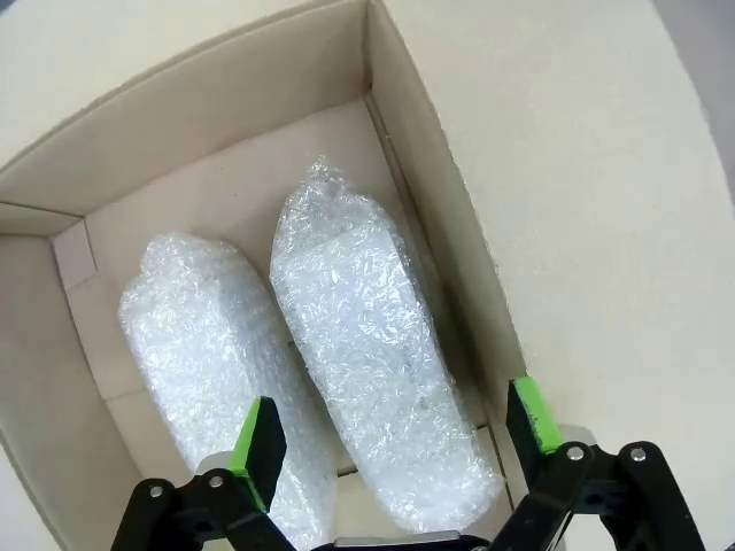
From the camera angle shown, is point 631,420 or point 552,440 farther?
point 631,420

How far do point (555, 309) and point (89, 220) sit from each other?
10.98 inches

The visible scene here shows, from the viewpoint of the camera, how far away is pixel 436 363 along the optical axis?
16.3 cm

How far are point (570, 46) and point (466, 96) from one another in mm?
50

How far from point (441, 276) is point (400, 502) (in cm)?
12.5

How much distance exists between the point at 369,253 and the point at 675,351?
0.441 ft

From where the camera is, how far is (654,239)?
13.3 cm

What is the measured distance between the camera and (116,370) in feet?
0.80

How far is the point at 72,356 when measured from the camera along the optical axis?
23.1 cm

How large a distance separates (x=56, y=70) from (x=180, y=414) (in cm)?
17.1

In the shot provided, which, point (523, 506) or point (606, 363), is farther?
point (606, 363)

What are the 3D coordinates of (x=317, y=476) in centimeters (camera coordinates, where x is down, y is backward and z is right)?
(9.9, -19.2, -2.5)

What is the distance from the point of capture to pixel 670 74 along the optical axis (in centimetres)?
12.5

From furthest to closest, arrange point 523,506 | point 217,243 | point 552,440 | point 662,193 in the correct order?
point 217,243 > point 662,193 > point 552,440 > point 523,506

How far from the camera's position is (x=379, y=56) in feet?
0.54

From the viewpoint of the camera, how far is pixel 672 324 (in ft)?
0.44

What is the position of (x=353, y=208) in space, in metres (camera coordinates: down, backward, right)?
(-0.028, -0.160, -0.005)

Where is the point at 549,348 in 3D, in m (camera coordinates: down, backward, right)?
(0.025, -0.138, 0.066)

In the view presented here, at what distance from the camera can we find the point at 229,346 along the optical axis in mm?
167

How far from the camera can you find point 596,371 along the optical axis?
0.14 m

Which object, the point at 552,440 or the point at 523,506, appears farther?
the point at 552,440

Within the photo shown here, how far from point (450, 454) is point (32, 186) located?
24.6 centimetres

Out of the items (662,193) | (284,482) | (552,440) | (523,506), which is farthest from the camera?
(284,482)
